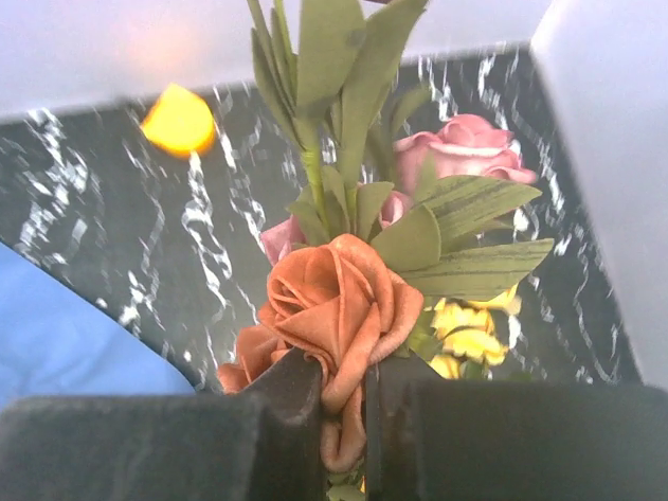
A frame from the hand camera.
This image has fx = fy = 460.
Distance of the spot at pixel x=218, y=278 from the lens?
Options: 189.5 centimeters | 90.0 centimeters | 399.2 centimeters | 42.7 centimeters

42.7 centimeters

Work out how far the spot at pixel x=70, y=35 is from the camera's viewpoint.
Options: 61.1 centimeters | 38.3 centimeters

38.3 centimeters

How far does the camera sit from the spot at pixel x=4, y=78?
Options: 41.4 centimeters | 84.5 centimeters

41.4 centimeters

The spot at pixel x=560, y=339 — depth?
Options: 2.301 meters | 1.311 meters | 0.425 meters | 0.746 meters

0.425 meters

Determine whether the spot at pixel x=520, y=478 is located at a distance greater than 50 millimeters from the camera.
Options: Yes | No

No

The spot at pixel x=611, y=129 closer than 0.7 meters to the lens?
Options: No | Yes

Yes

